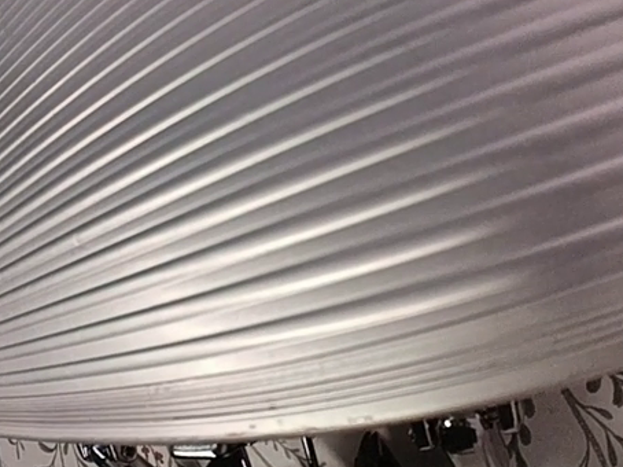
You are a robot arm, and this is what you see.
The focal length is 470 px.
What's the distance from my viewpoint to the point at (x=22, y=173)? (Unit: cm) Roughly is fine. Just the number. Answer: 7
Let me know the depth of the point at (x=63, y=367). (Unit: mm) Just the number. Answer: 64
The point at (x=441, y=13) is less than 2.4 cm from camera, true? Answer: No.
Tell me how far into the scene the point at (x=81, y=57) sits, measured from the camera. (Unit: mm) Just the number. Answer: 67
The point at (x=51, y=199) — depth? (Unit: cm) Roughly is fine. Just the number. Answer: 7
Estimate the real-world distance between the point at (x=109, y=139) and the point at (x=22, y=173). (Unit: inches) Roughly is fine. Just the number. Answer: 1
